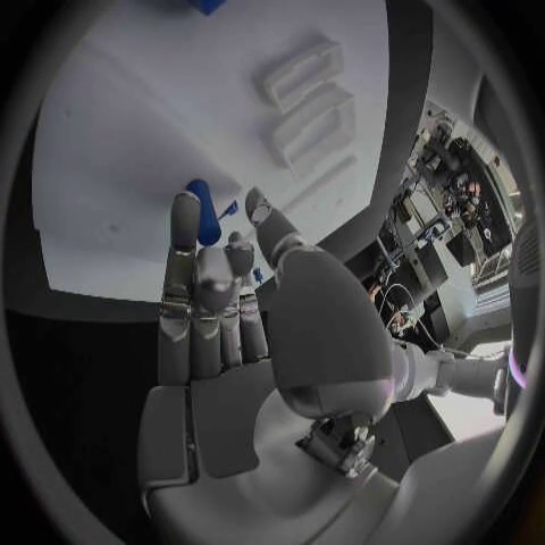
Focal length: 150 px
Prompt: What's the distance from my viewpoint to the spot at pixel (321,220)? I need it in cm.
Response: 23.9 centimetres

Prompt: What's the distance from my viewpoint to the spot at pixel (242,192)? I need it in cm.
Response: 14.2 centimetres

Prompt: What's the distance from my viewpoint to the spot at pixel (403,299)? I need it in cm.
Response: 94.8 centimetres

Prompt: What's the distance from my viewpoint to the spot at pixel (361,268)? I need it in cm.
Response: 136.1 centimetres

